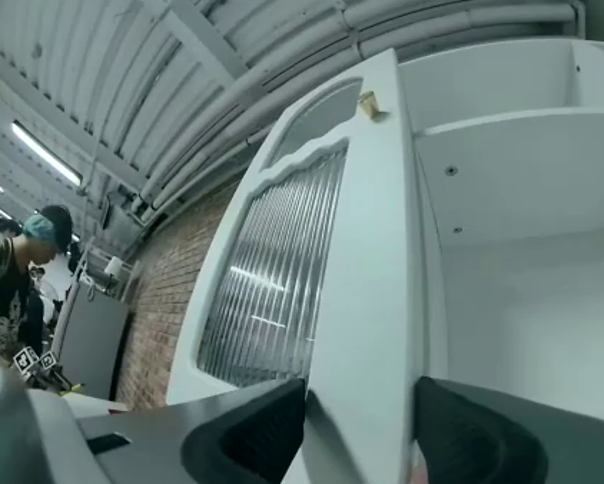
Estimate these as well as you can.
Prompt: Is the cabinet door at (x=364, y=312) in excess of 2 inches from the lens? (Y/N)
Response: Y

Prompt: In terms of distance to the camera, which is greater: the surface at (x=205, y=238) or the surface at (x=242, y=368)?
Response: the surface at (x=205, y=238)

Prompt: Distance of the surface at (x=388, y=95) from the lens?
Response: 6.9 inches

Prompt: Quick one: the surface at (x=203, y=148) or the surface at (x=256, y=90), which is farther out from the camera?
Response: the surface at (x=203, y=148)

Prompt: What's the depth to the surface at (x=244, y=122)?
Response: 49.6 inches

Prompt: Does the surface at (x=288, y=133) lie beyond 30 inches of the camera? (Y/N)
Response: N

Prompt: How far is the cabinet door at (x=364, y=312) from the surface at (x=244, y=122)?
Response: 56.4 inches

